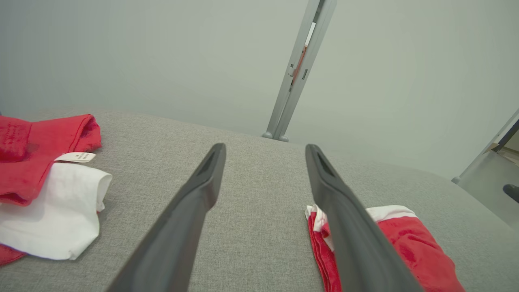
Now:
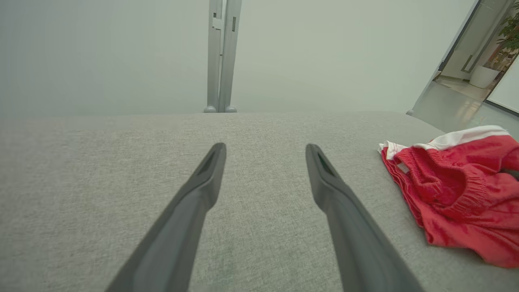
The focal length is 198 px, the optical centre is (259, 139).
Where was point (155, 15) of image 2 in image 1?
[249, 59]
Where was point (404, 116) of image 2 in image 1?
[447, 181]
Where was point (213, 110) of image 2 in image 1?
[270, 136]
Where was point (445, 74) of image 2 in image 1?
[510, 147]
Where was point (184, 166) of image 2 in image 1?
[265, 175]
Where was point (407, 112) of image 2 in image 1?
[452, 179]
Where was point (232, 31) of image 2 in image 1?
[302, 79]
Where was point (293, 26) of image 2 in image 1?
[353, 82]
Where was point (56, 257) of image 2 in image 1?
hidden
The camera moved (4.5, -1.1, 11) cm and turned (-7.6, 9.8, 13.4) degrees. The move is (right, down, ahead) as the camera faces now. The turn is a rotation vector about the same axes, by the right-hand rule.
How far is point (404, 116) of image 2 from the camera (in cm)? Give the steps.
In image 1: (447, 181)
Lens distortion: too large to triangulate
Depth by eye: about 52.6 cm
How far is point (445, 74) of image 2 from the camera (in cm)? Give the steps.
In image 1: (510, 147)
Lens distortion: too large to triangulate
Depth by eye: about 325.8 cm
